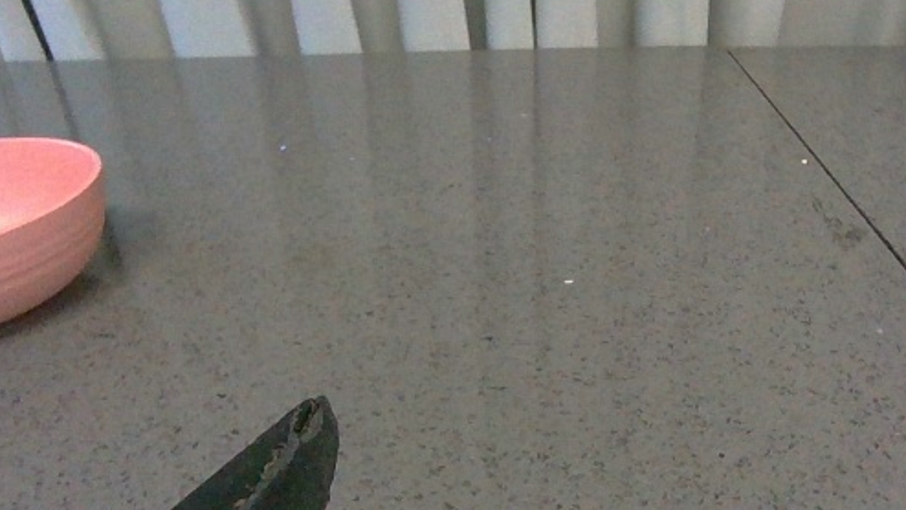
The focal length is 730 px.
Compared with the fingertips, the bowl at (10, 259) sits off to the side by 23 cm to the left.
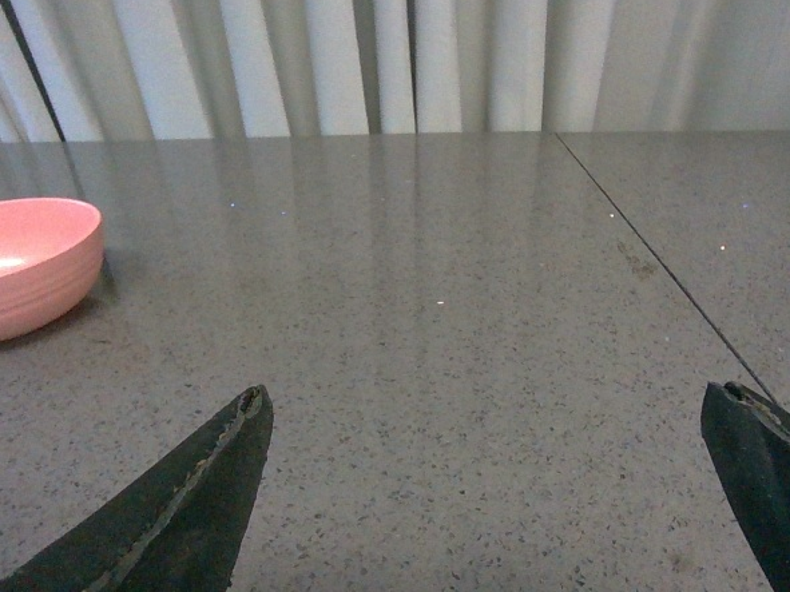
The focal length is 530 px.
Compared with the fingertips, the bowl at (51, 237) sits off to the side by 28 cm to the left.
